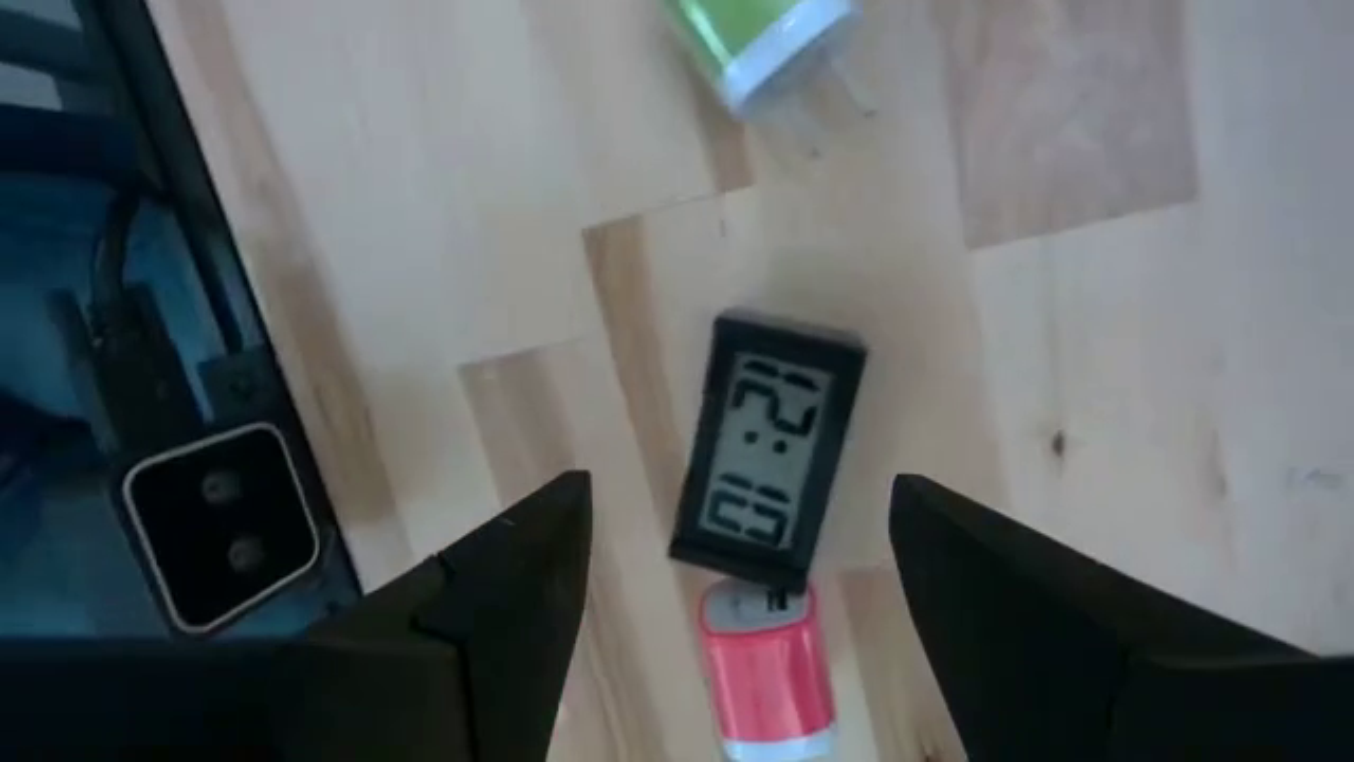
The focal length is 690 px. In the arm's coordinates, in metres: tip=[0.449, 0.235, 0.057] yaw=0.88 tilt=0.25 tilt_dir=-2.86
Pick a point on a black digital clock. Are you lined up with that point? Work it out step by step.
Black digital clock: at (766, 449)
Spot straight below the gripper: (771, 417)
Error right in the image ≈ -0.001 m
Error up in the image ≈ -0.008 m
Image right, in the arm's axes = (cos(yaw), sin(yaw)) = (cos(0.88), sin(0.88)) = (0.637, 0.771)
Image up, in the arm's axes = (-sin(yaw), cos(yaw)) = (-0.771, 0.637)
Move = error right × image right + error up × image up = -0.001 × (0.637, 0.771) + (-0.008) × (-0.771, 0.637) = (0.006, -0.006) m
Goal = tip + move = (0.449, 0.235) + (0.006, -0.006) = (0.455, 0.229) m
Distance to move = √(0.006² + (-0.006)²) = 0.008 m
Lined up (within 0.02 m)? 0.008 < 0.02, so yes
